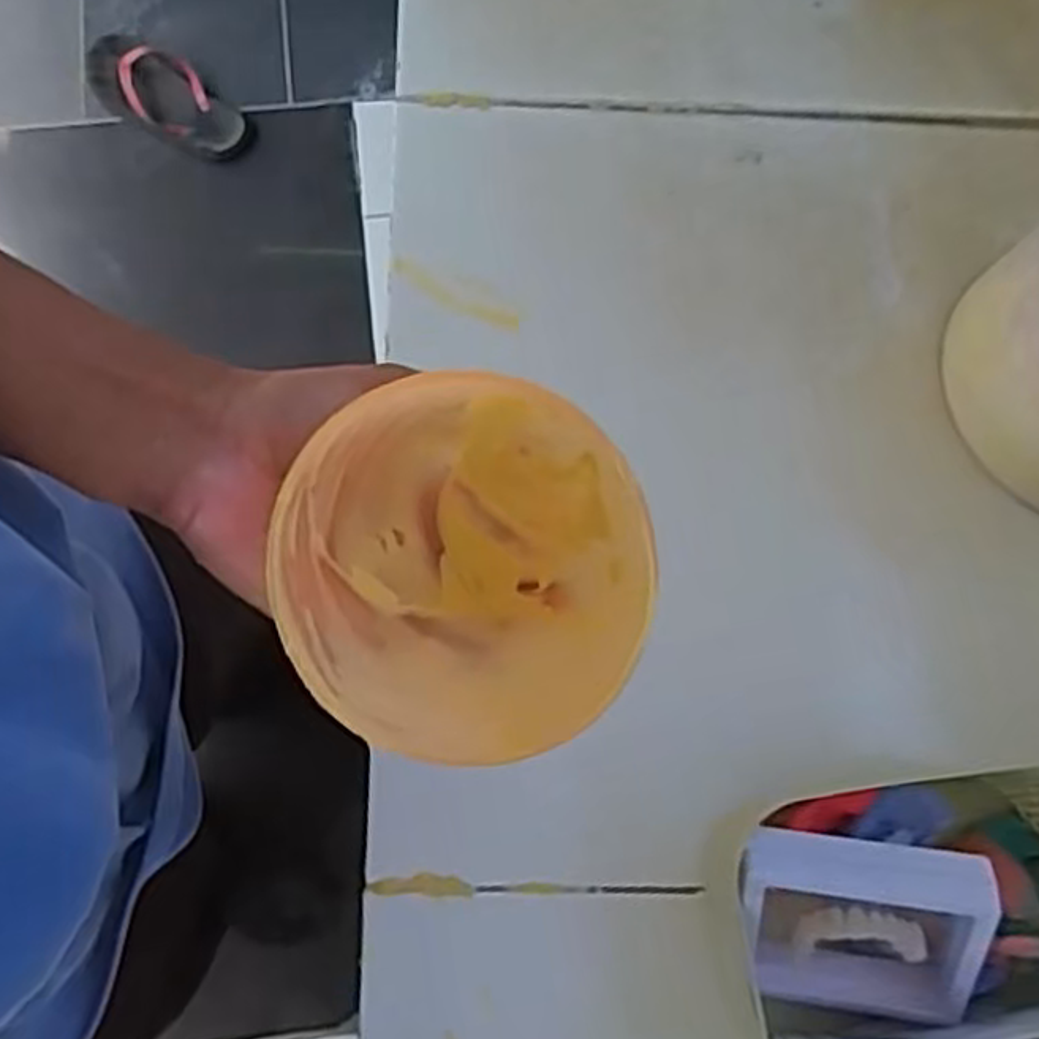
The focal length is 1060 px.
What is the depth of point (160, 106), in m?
1.486
